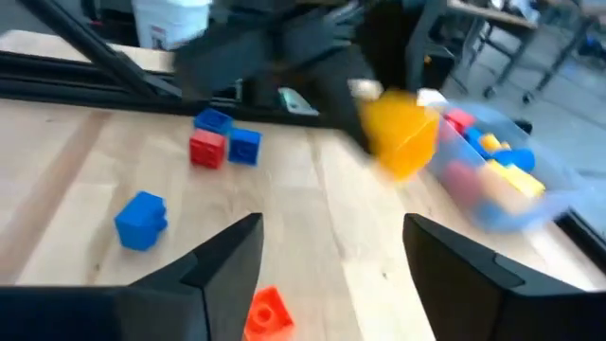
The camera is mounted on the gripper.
<question>Estimate the distance from the camera to the orange-red block at (268, 313).
1: 28.6 centimetres
2: 20.4 centimetres
3: 40.2 centimetres</question>
<answer>2</answer>
<question>Would you say the orange-red block at (268, 313) is left or right of the gripper?
1: right
2: left</question>
<answer>2</answer>
<question>by how far is the orange-red block at (268, 313) above or below the gripper axis in the wrist cam image
1: down by 10.4 centimetres
2: up by 10.4 centimetres</question>
<answer>1</answer>
